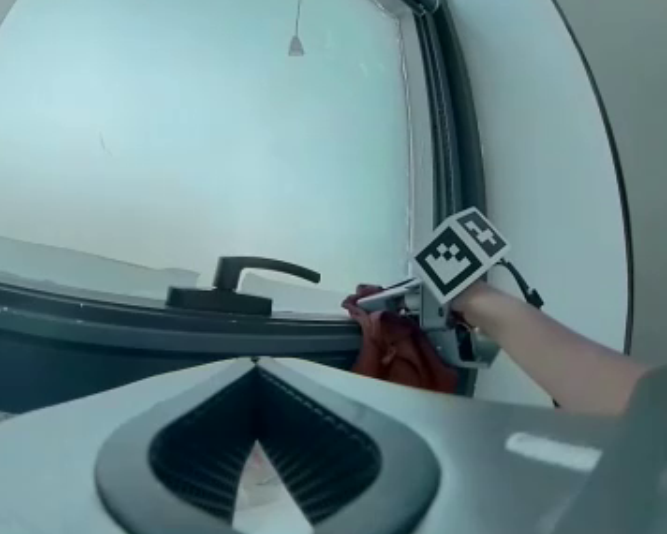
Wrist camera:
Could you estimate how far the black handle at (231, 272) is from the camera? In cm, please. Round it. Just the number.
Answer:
29
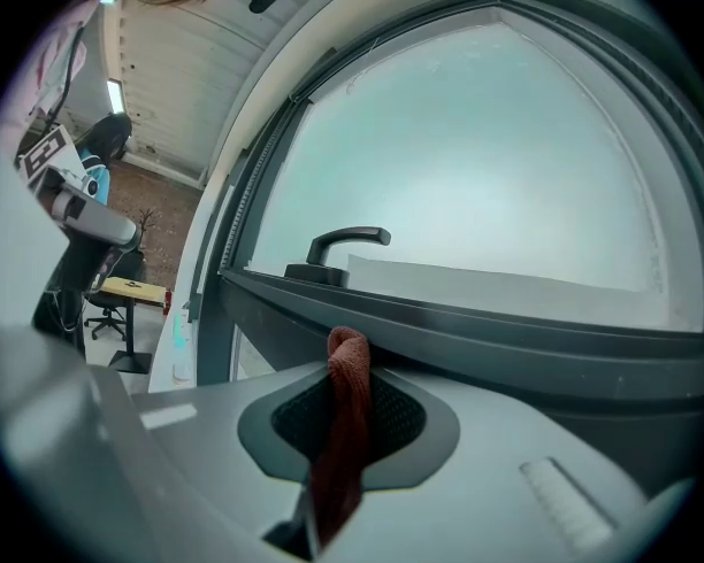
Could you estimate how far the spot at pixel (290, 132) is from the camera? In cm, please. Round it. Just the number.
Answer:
52
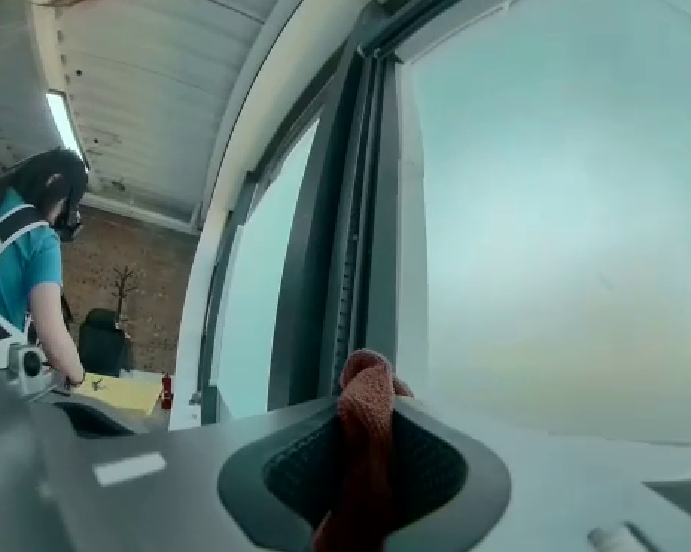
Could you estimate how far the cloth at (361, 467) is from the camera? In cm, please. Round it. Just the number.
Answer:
8
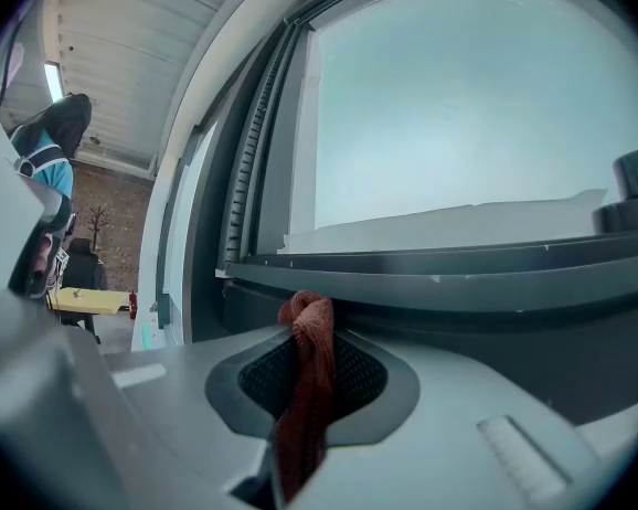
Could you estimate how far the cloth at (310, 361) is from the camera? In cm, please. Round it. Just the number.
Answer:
9
